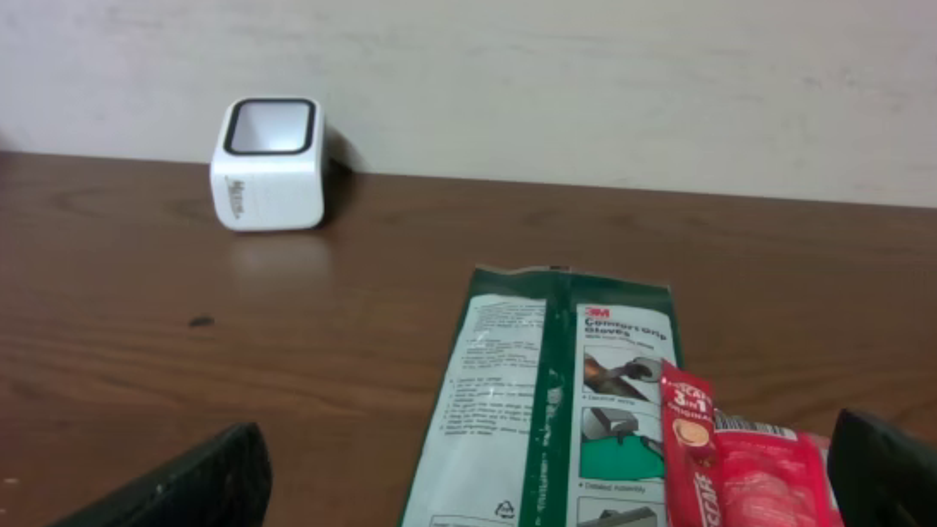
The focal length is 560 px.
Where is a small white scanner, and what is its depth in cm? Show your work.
Position in the image: (266, 170)
Edge pixels: (211, 164), (326, 164)
Apparent size = 326 - 211 = 115 px
Actual size ≈ 9.0 cm
Distance = focal length * actual size / apparent size = 560 * 9.0 / 115 = 43.8 cm
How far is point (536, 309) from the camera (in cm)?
35.1
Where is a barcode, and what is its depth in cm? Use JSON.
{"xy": [728, 424], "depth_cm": 28.1}
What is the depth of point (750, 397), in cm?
35.3
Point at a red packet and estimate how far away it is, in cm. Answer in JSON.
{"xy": [694, 515], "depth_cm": 23.1}
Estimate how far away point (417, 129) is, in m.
0.583
